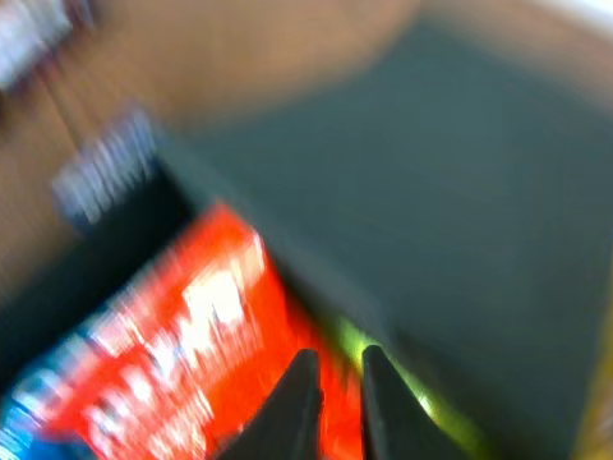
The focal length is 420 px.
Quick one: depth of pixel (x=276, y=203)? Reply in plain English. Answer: Pixel (x=276, y=203) appears at a camera distance of 20.5 cm.
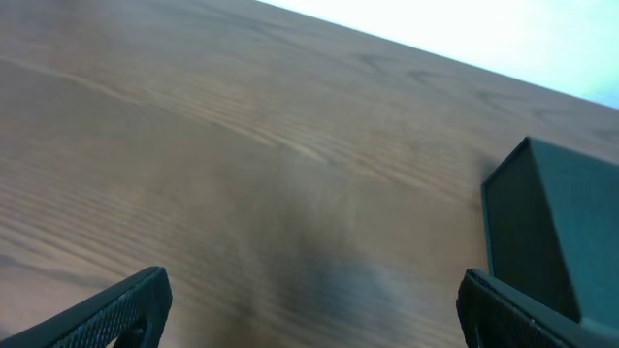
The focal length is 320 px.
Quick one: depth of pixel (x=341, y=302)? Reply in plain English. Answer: Pixel (x=341, y=302) appears at a camera distance of 25.0 cm.
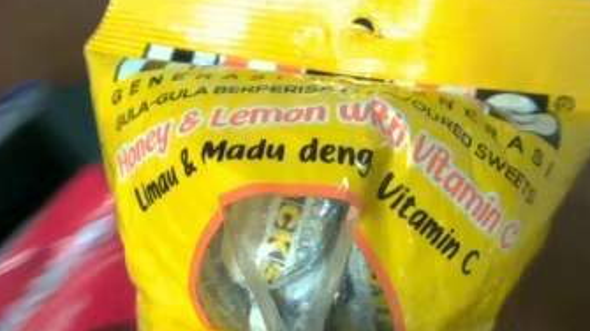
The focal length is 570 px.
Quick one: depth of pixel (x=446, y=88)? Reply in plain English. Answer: Pixel (x=446, y=88) appears at a camera distance of 10.8 cm.
